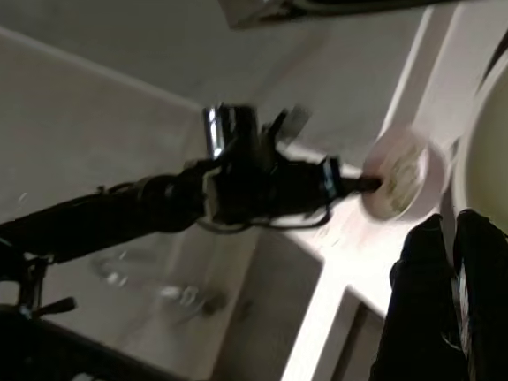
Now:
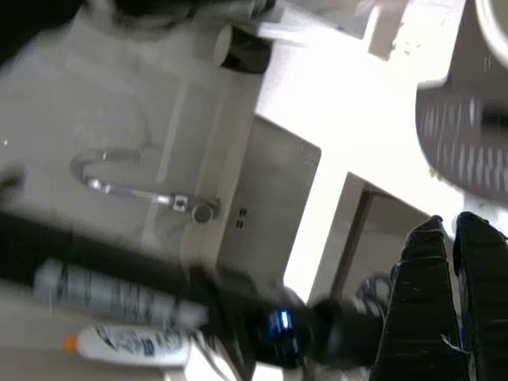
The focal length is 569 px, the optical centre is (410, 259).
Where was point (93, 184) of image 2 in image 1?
[111, 278]
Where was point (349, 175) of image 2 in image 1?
[348, 287]
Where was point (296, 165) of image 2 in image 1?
[300, 262]
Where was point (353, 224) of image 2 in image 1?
[350, 333]
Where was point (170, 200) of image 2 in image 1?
[180, 291]
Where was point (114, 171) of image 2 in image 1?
[131, 267]
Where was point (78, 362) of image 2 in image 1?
out of view
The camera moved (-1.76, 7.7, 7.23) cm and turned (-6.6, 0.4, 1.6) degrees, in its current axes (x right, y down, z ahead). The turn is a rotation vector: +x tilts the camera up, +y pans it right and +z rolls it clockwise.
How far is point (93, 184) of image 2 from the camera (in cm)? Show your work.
Same point in image 1: (111, 278)
Lens distortion: small
Corrected for the turn = (111, 278) rotated by (6.6, -0.4, -1.6) degrees = (105, 221)
Disparity in y = 221 - 184 = 37 px
Pixels from centre = 221 - 259 = -38 px
Depth = (focal length * move down - pixels from centre * move ahead) / disparity = (569 * 7.7 - (-38) * 7.23) / 37 = (4381.3 - (-274.74)) / 37 = 4656.04 / 37 = 125.8 cm
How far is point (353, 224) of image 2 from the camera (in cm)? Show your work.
Same point in image 1: (350, 333)
Lens distortion: small
Corrected for the turn = (350, 333) rotated by (6.6, -0.4, -1.6) degrees = (348, 269)
Disparity in y = 269 - 224 = 45 px
Pixels from centre = 269 - 259 = 10 px
Depth = (focal length * move down - pixels from centre * move ahead) / disparity = (569 * 7.7 - 10 * 7.23) / 45 = (4381.3 - 72.3) / 45 = 4309 / 45 = 95.8 cm
